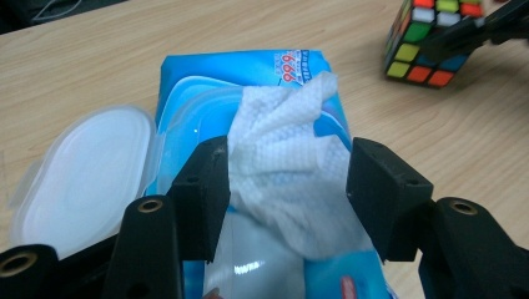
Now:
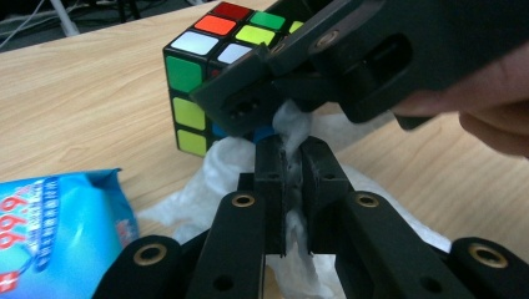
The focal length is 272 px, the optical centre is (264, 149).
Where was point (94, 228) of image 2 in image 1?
hidden
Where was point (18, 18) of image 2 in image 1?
out of view
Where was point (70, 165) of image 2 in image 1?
hidden
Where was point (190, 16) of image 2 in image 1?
out of view
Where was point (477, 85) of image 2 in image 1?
out of view
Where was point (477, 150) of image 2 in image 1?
out of view
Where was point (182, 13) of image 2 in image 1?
out of view
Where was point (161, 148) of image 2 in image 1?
hidden
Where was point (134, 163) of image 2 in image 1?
hidden
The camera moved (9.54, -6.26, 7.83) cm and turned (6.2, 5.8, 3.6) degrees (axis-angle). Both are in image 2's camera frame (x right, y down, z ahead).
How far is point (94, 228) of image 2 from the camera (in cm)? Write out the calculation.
In image 1: hidden, so can't triangulate
Depth ≈ 11.4 cm
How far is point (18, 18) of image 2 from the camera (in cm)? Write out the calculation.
In image 1: out of view, so can't triangulate
Depth ≈ 152.2 cm
